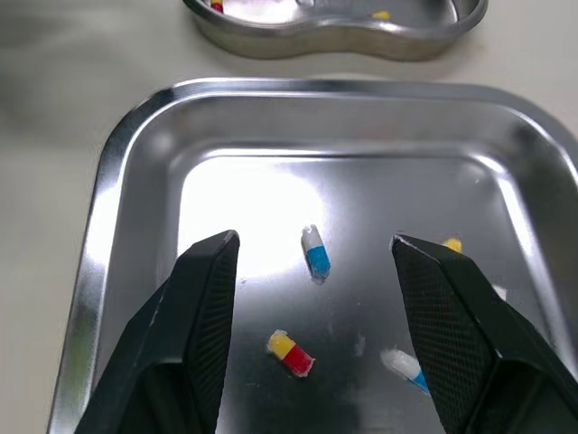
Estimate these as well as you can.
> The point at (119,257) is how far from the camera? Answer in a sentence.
The depth of the point at (119,257) is 0.126 metres.
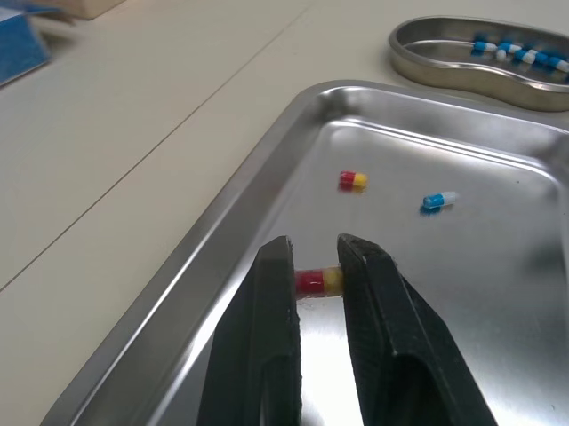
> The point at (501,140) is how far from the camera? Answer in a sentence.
The depth of the point at (501,140) is 0.242 metres.
